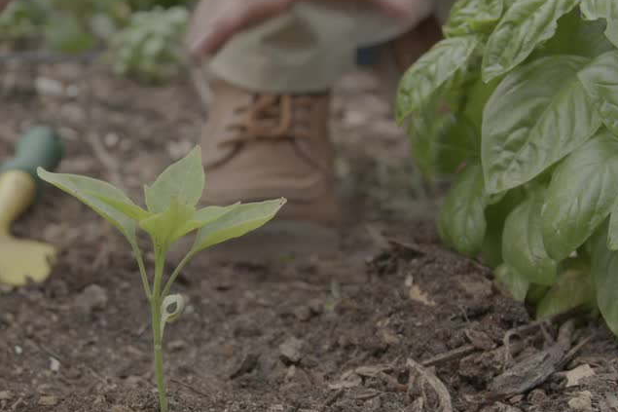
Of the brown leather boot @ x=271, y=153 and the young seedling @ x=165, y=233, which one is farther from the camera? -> The brown leather boot
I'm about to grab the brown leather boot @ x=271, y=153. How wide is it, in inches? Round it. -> 4 in
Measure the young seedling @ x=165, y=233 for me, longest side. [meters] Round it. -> 0.12 m
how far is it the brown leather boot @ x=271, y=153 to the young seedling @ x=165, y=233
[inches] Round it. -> 17 in
